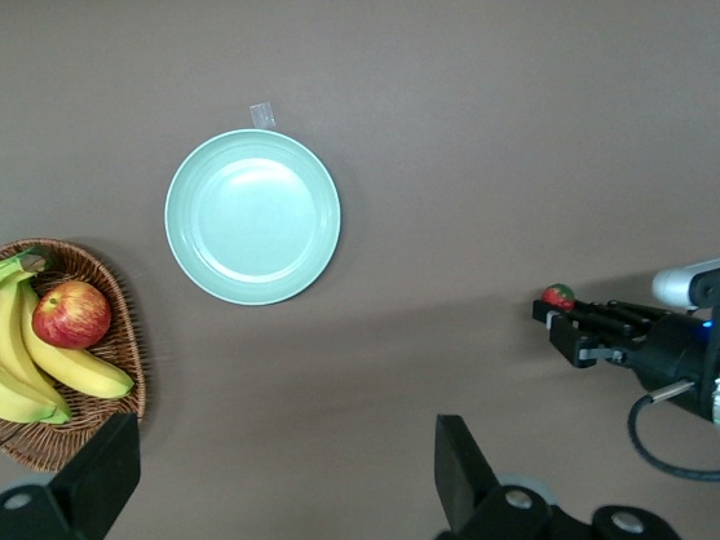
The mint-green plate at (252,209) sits 23 inches from the camera.
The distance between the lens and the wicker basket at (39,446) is 24 inches.
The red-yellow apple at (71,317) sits 21 inches from the camera.
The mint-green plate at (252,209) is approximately 8 inches in width.
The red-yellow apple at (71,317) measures 3 inches across.
